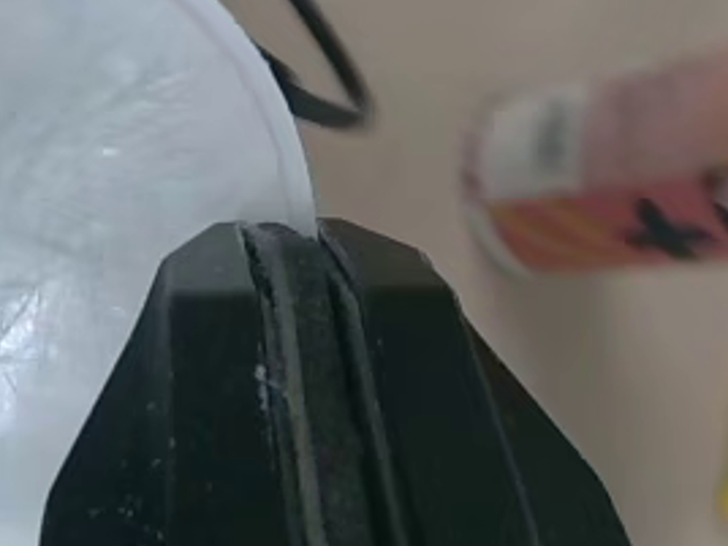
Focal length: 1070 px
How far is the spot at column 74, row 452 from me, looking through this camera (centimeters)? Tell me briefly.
6.8 centimetres, roughly.
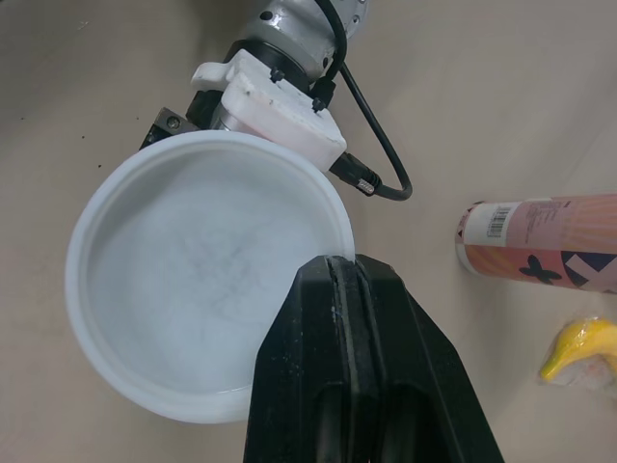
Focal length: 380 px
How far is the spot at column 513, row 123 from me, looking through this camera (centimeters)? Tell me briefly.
34.4 centimetres, roughly.
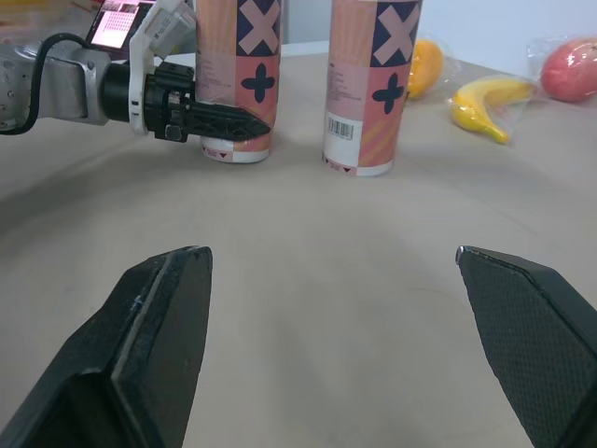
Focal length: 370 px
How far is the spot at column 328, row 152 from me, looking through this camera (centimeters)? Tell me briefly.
32.9 centimetres, roughly.
